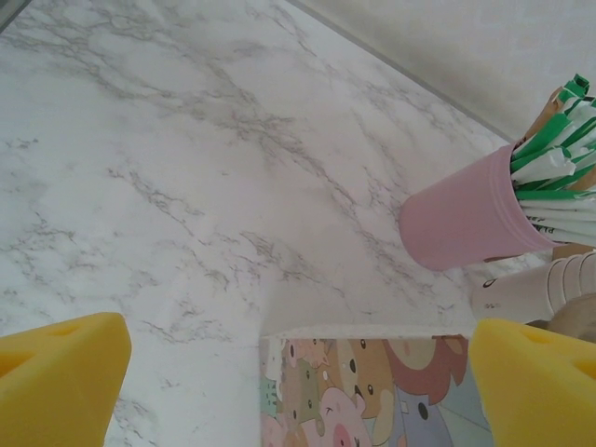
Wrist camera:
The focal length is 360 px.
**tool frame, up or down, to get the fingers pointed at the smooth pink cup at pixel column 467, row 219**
down

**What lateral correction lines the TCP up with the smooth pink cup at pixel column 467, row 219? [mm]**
167 right

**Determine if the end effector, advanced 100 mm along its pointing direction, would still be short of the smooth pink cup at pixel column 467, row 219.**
yes

